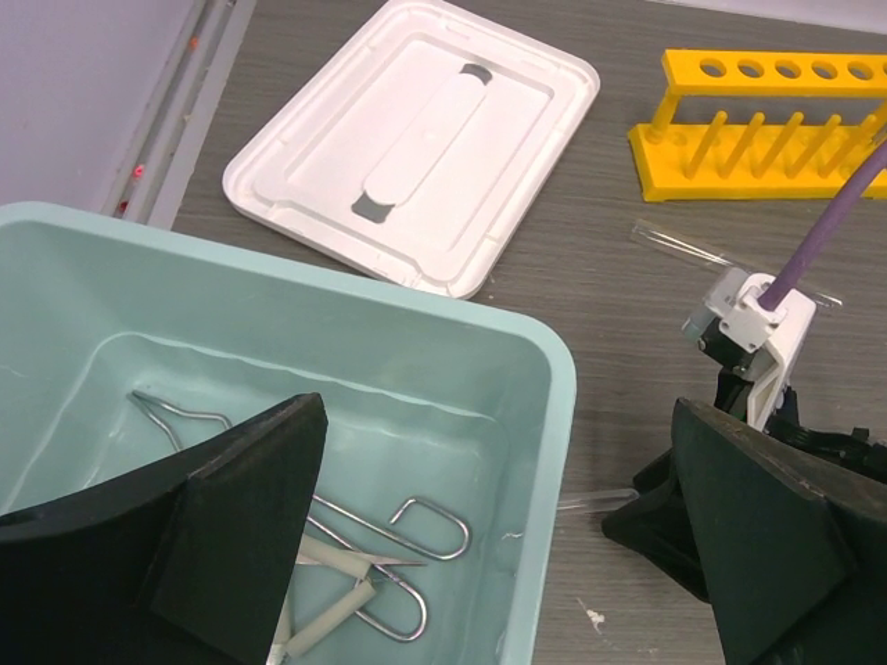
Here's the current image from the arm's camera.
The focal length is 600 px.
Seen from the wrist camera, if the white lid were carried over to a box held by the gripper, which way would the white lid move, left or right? right
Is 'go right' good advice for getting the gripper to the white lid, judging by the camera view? no
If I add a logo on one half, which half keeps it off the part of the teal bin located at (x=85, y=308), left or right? right
